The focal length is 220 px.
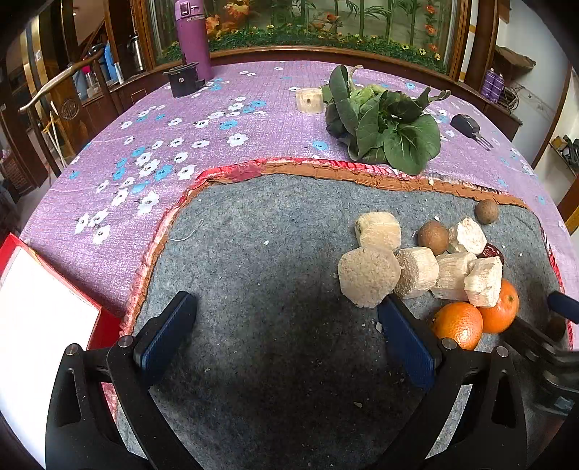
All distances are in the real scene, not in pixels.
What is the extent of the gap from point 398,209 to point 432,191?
1.90 inches

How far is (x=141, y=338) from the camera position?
0.067m

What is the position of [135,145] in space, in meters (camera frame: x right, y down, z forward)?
(-0.206, -0.125, 0.236)

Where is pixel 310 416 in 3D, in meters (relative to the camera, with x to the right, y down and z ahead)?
(0.011, 0.083, 0.078)

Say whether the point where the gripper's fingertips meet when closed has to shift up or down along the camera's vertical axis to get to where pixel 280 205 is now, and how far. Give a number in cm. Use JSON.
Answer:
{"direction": "up", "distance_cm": 5.5}

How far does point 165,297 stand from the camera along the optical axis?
0.366ft

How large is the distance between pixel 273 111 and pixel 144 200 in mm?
193

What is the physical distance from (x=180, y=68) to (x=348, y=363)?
49.3cm

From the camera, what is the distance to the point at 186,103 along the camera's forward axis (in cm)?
30.8

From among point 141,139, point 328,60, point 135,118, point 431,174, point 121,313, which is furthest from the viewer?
point 328,60

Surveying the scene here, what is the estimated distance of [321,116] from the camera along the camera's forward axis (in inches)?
9.82

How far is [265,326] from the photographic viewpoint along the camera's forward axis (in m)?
0.105

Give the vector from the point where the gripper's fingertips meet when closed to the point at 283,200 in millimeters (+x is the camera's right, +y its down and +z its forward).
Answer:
(-2, -58, 17)

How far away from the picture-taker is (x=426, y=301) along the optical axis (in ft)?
0.364

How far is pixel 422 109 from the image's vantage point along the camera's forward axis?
0.490 ft

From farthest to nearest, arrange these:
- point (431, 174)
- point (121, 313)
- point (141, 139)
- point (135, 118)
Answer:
point (135, 118) → point (141, 139) → point (431, 174) → point (121, 313)

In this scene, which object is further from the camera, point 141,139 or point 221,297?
point 141,139

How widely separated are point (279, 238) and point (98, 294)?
142 millimetres

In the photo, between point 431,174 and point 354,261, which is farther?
point 431,174

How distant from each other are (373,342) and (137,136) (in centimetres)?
36.8

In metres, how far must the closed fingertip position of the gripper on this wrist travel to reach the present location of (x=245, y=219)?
0.053

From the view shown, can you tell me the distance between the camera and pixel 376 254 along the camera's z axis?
0.341 ft

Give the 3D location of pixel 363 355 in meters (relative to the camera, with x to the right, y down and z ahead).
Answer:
(0.038, 0.059, 0.095)

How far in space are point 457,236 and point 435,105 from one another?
392 millimetres

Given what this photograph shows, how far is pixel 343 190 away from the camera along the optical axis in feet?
0.504

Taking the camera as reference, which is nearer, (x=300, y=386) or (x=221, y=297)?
(x=300, y=386)

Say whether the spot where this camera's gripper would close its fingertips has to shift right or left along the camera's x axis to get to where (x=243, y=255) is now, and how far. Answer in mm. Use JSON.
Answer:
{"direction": "left", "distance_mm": 25}
